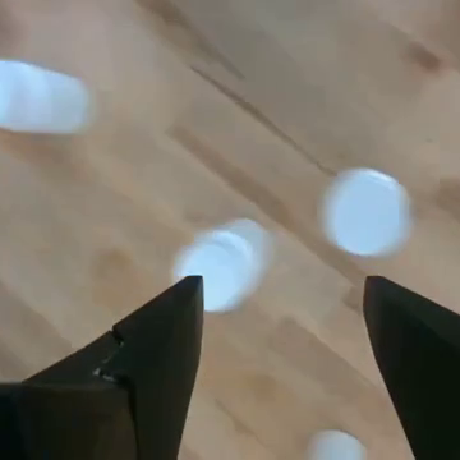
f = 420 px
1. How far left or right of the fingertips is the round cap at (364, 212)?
About 3.9 centimetres right, I think.
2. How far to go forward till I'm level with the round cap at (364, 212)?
About 7.9 centimetres along the axis.
